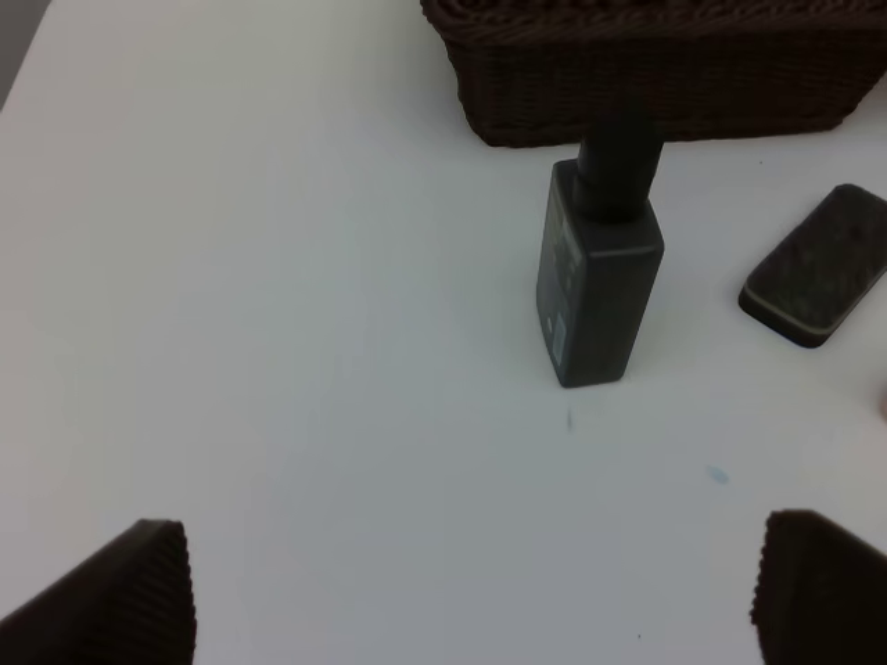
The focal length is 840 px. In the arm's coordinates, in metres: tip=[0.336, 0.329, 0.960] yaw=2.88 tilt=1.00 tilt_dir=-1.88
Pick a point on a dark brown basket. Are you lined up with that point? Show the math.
Dark brown basket: pixel (718, 68)
Going straight down, the gripper lands: below the image
Gap right in the image ≈ 0.157 m
Gap up in the image ≈ 0.339 m
Image right, in the arm's axes = (cos(yaw), sin(yaw)) = (cos(2.88), sin(2.88)) = (-0.966, 0.259)
Image up, in the arm's axes = (-sin(yaw), cos(yaw)) = (-0.259, -0.966)
Move = gap right × image right + gap up × image up = 0.157 × (-0.966, 0.259) + 0.339 × (-0.259, -0.966) = (-0.239, -0.287) m
Target = tip + move = (0.336, 0.329) + (-0.239, -0.287) = (0.097, 0.042) m
Distance to move = √((-0.239)² + (-0.287)²) = 0.373 m
Lined up (within 0.02 m)? 0.373 ≥ 0.02, so no
